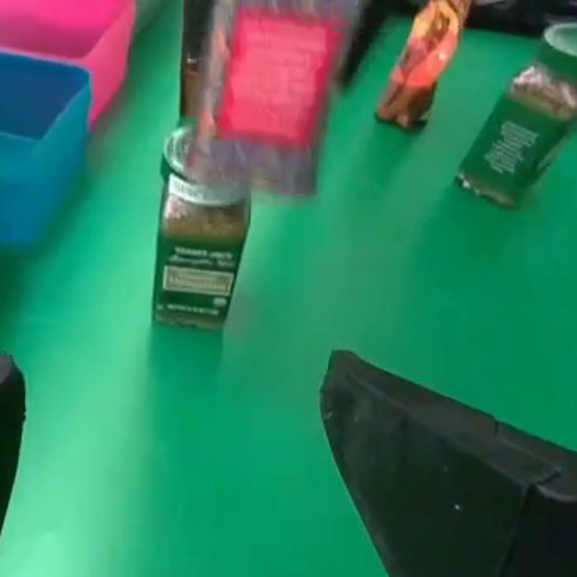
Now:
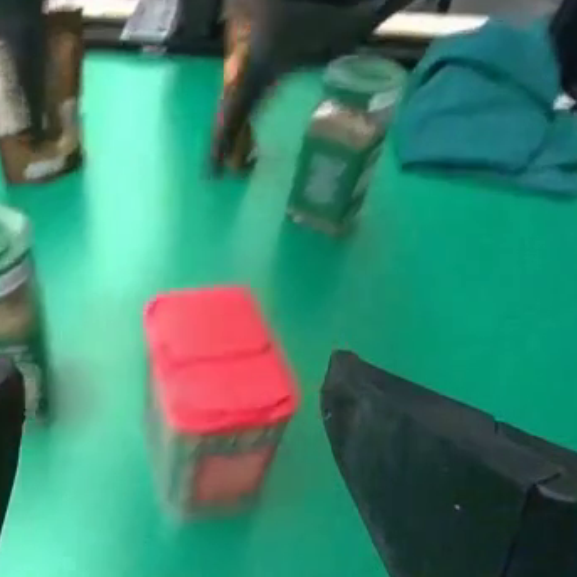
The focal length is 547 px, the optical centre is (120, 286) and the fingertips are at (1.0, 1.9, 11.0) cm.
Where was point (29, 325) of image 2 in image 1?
[239, 235]
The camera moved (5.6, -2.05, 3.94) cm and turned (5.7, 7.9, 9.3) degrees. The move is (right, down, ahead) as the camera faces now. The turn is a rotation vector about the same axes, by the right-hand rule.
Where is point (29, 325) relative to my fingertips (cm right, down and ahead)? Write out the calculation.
Match in image 1: (239, 235)
Lens distortion: small
Corrected for the turn = (239, 235) rotated by (-5.7, -7.9, -9.3) degrees = (157, 278)
Disparity in x = 157 - 29 = 128 px
Pixels from centre = 157 - 120 = 37 px
Depth = (focal length * move right - pixels from centre * move ahead) / disparity = (547 * 5.6 - 37 * 3.94) / 128 = (3063.2 - 145.78) / 128 = 2917.42 / 128 = 22.8 cm
Right of the camera = (x - centre x) * depth / focal length = (29 - 120) * 22.8 / 547 = -3.8 cm
Down from the camera = (y - centre y) * depth / focal length = (325 - 286) * 22.8 / 547 = 1.6 cm
Offset = (right, down, depth) - fingertips = (-3.8, 1.6, 22.8) - (1.0, 1.9, 11.0) = (-4.8, -0.3, 11.8) cm
Between the fingers? no
